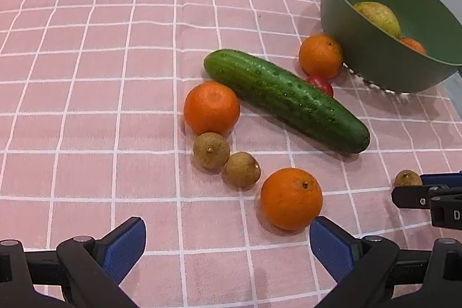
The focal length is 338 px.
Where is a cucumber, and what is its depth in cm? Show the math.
Pixel: (286, 100)
Edges: (209, 54), (369, 144)
Apparent size = √((369 - 209)² + (144 - 54)²) = 184 px
True size ≈ 15.8 cm
Distance = focal length · true size / apparent size = 338 · 15.8 / 184 = 29.0 cm
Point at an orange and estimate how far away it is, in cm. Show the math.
Pixel: (291, 199)
Edges: (280, 229), (301, 169)
Apparent size = √((301 - 280)² + (229 - 169)²) = 64 px
True size ≈ 4.4 cm
Distance = focal length · true size / apparent size = 338 · 4.4 / 64 = 23.2 cm
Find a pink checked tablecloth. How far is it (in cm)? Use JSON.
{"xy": [46, 67], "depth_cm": 28.3}
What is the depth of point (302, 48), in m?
0.32
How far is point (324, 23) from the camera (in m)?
0.34
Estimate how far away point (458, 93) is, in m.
1.08
